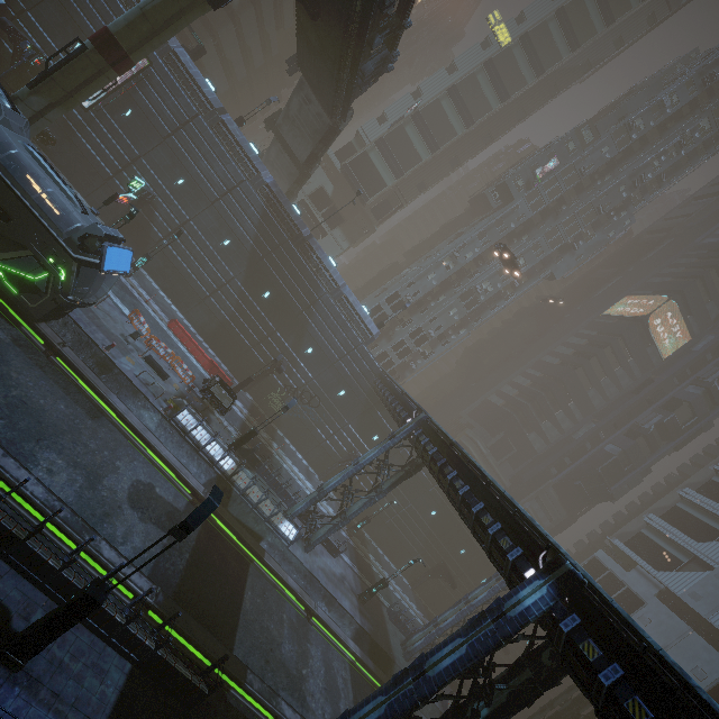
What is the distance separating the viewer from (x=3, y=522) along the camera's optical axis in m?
9.17

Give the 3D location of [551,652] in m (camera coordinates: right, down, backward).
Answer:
(5.88, 8.99, -11.04)

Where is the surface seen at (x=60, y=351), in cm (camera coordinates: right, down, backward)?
(-1392, -39, -1672)

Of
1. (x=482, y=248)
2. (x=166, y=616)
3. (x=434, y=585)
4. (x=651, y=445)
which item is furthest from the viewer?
(x=651, y=445)

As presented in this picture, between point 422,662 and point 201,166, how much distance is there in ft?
118

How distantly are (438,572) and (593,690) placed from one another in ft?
120

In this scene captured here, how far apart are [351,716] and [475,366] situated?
202 feet

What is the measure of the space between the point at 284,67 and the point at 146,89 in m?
39.6

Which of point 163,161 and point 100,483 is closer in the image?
point 100,483

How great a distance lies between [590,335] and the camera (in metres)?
62.2

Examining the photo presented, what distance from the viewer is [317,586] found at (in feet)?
76.7

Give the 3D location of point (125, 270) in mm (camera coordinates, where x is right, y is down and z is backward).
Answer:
(-11494, -4383, -17641)

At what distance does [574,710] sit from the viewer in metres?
32.5

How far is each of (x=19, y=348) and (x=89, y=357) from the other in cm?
302

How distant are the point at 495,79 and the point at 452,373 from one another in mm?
48066

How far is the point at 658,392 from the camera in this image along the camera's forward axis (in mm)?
57062

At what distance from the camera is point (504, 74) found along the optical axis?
4900cm

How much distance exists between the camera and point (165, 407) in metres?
20.2

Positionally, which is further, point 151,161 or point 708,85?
point 708,85

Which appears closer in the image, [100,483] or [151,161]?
[100,483]

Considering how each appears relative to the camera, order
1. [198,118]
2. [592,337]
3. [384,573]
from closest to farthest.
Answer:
[198,118]
[384,573]
[592,337]

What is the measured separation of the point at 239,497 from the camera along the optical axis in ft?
70.7

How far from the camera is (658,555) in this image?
4553 cm
